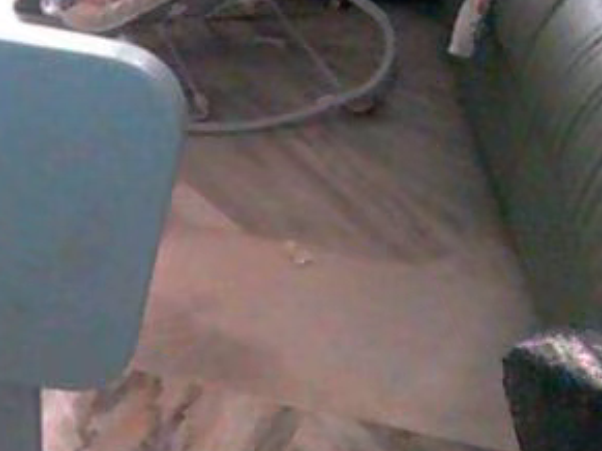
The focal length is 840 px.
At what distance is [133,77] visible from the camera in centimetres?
35.7

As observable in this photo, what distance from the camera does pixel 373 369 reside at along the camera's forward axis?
105.1cm

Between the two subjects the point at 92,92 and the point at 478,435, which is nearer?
the point at 92,92

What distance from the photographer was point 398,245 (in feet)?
4.063

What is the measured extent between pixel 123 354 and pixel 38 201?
3.61 inches

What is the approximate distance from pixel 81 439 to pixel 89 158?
62.1cm

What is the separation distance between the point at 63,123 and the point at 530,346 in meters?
0.299

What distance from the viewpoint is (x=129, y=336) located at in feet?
1.345

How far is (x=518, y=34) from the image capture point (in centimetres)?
113.0

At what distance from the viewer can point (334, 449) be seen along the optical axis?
0.952 meters

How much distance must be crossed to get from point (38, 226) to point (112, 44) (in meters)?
0.090

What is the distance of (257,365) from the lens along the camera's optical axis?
102.8cm

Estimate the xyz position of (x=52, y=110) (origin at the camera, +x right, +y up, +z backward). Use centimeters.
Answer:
(-10.8, 5.0, -36.0)

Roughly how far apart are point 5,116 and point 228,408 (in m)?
0.667

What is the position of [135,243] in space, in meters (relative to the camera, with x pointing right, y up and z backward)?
(-0.077, -0.008, -0.386)

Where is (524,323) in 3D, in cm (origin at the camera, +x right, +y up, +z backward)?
(28.9, -13.1, -115.1)

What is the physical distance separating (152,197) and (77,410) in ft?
2.072

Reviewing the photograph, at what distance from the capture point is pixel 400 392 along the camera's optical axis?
102.9cm

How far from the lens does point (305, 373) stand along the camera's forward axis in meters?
1.029
